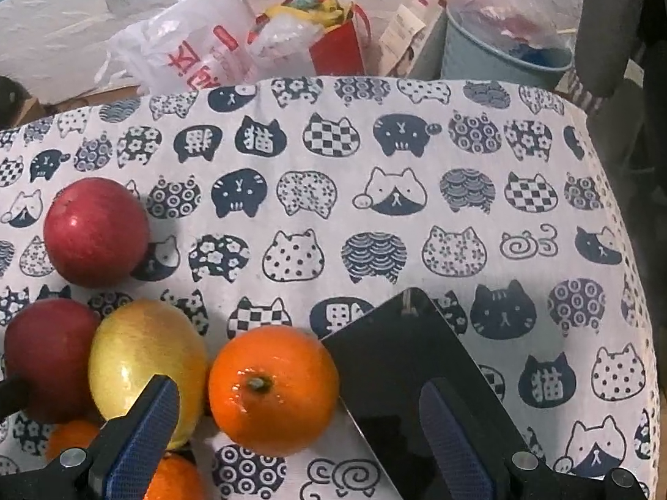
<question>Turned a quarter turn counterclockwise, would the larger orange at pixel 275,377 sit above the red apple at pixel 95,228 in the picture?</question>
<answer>yes</answer>
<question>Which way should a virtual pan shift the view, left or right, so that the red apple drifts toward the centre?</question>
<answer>left</answer>
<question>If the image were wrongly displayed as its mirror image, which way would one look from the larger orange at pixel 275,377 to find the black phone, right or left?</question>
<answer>left</answer>
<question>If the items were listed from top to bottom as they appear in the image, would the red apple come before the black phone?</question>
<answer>yes</answer>
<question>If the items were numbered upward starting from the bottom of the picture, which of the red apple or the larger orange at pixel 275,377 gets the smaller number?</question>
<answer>the larger orange</answer>
